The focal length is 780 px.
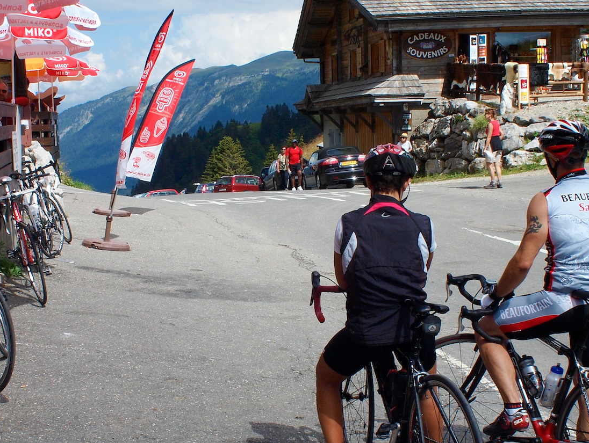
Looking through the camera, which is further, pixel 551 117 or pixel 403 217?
pixel 551 117

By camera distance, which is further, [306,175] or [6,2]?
[306,175]

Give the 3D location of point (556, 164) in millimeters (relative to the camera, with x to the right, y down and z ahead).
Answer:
(1279, -281, 3895)

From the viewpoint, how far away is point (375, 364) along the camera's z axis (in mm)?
3879

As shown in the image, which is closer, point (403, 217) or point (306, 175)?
point (403, 217)

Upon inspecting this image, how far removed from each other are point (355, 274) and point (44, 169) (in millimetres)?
7009

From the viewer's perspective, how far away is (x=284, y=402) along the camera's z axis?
17.3 ft

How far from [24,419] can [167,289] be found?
4.31 metres

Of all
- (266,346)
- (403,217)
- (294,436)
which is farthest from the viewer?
(266,346)

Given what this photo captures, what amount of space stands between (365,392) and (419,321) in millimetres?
733

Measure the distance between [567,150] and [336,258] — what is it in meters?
1.25

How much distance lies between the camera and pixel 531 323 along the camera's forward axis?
3784 millimetres

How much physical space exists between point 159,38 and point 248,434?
7.78m

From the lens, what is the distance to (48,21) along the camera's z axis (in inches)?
431

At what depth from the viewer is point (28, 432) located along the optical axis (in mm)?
4430

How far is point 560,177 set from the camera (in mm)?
3932

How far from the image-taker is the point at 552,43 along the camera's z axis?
35476 mm

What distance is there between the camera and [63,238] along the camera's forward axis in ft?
35.0

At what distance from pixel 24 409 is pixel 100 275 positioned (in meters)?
4.66

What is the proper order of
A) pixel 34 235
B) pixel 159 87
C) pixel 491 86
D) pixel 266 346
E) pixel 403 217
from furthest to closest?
pixel 491 86 > pixel 159 87 > pixel 34 235 > pixel 266 346 > pixel 403 217

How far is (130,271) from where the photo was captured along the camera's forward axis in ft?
32.2

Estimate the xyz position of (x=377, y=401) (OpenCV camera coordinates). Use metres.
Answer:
(0.56, 1.24, 5.36)

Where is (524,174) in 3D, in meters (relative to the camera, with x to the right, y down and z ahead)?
(6.81, -1.39, 23.60)
